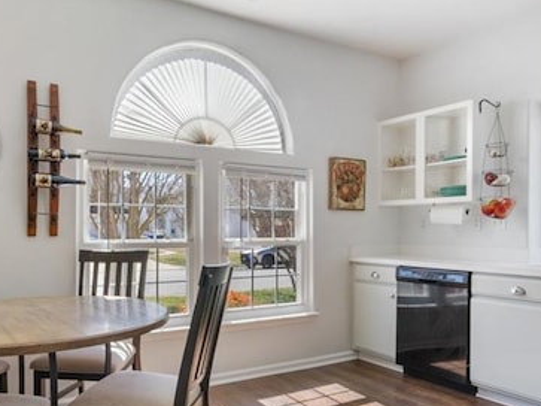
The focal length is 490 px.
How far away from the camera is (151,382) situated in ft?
6.34

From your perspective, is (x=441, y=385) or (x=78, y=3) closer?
(x=78, y=3)

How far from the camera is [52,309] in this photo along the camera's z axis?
2.09 metres

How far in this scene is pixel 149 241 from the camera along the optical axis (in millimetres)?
3286

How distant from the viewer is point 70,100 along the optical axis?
2.96 metres

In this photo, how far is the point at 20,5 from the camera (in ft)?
9.21

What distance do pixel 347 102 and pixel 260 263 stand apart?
64.3 inches

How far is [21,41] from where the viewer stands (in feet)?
9.18

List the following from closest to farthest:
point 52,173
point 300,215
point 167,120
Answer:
point 52,173 < point 167,120 < point 300,215

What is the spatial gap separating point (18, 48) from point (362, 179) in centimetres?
292

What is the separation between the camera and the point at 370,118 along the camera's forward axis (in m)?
4.56

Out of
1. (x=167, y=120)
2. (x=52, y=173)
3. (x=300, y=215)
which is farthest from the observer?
(x=300, y=215)

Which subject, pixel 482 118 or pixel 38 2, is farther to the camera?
pixel 482 118

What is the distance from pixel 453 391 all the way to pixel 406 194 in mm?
1776

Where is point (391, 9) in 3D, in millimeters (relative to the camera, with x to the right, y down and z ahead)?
(850, -1385, 3684)

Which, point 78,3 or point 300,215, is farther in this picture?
point 300,215

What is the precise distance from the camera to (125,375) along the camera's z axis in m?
2.00

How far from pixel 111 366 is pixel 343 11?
2902mm

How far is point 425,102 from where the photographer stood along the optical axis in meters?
4.55

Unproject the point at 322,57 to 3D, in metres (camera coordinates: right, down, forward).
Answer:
(0.42, -1.23, 4.25)

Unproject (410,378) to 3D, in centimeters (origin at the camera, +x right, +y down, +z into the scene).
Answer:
(103, 131, 373)

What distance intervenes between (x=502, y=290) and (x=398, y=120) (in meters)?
1.73

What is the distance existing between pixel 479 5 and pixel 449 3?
0.22m
